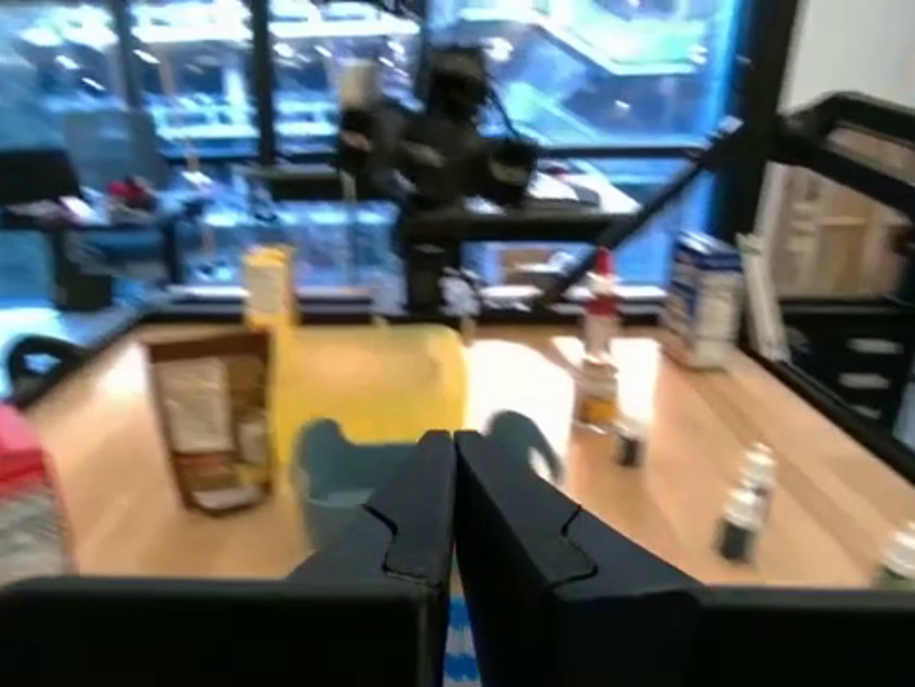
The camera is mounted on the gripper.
[request] If a level laser beam moves upward across the image from its bottom, which of the small white-capped bottle at x=908, y=563 or the brown packet at x=208, y=371 does it cross first?
[reply] the small white-capped bottle
[request] Scanning the camera image from right to left, does the brown packet at x=208, y=371 show up earlier than the gripper?
[reply] no
[request] To approach the small white-capped bottle at x=908, y=563, should a gripper at the image's centre head left or right in the picture?
[reply] right
[request] If the photo were rotated 90 degrees clockwise, which would be further right: the brown packet at x=208, y=371 or the small white-capped bottle at x=908, y=563?
[reply] the brown packet
[request] If the small white-capped bottle at x=908, y=563 and the brown packet at x=208, y=371 were accidentally swapped, on which side of the small white-capped bottle at x=908, y=563 would the brown packet at x=208, y=371 then be, left or right?
[reply] right
